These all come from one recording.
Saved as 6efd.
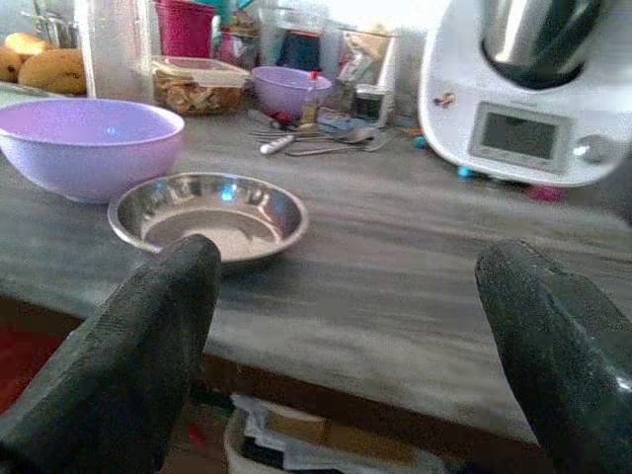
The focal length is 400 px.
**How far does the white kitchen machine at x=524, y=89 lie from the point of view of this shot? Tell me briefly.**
About 54.6 cm.

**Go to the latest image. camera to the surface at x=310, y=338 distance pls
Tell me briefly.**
Somewhere near 23.3 cm.

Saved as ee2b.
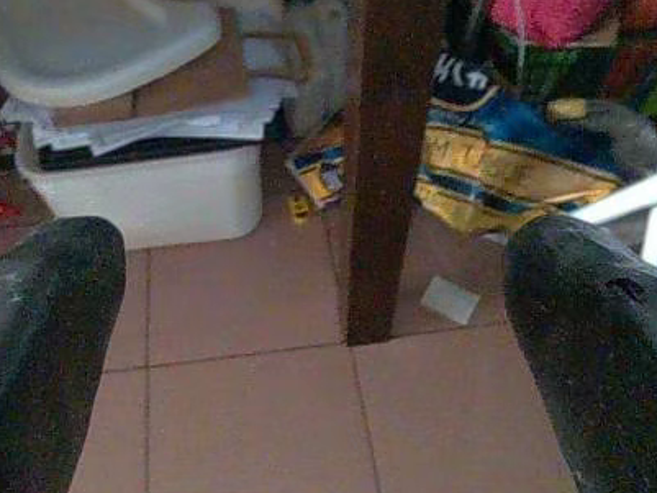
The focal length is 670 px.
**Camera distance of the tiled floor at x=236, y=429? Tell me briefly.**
About 86.4 cm from the camera.

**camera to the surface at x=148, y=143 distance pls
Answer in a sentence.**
It's roughly 82.5 cm from the lens.

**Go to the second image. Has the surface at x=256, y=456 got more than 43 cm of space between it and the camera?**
Yes.

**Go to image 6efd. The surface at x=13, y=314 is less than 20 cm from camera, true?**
No.

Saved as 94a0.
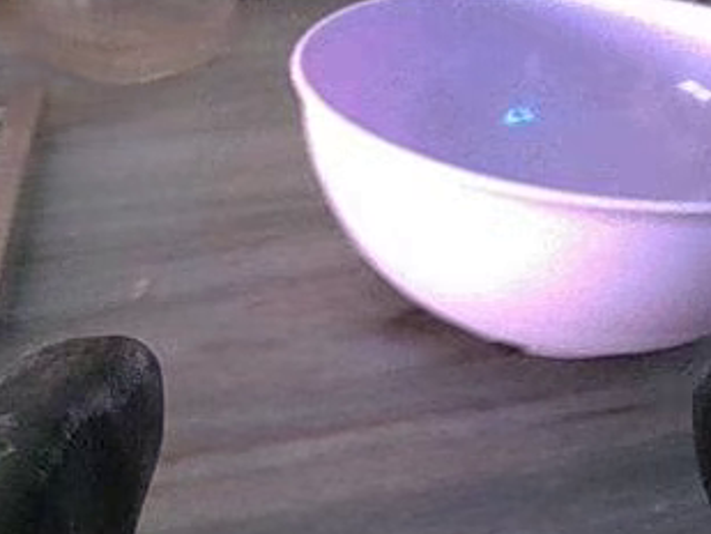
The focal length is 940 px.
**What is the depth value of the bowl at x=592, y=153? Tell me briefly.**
Around 27.3 cm.

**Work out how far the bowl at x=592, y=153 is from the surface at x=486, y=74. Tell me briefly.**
Somewhere around 3.8 cm.

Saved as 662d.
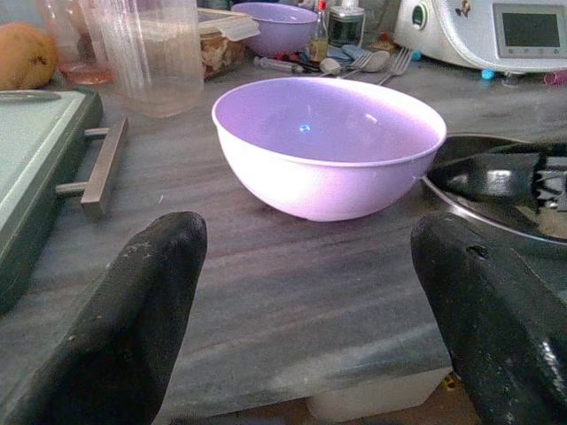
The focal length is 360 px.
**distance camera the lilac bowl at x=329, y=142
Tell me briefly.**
Somewhere near 27.4 cm.

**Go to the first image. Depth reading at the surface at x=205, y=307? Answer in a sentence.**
It's 8.8 cm away.

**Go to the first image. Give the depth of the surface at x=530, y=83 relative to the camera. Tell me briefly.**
Close to 54.4 cm.

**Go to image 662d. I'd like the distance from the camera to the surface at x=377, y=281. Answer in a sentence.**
That's 18.9 cm.

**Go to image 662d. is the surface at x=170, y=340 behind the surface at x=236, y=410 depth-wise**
No.

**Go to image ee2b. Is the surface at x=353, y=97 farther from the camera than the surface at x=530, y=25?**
No.

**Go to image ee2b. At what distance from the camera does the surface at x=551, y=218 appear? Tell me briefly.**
10.2 cm from the camera.

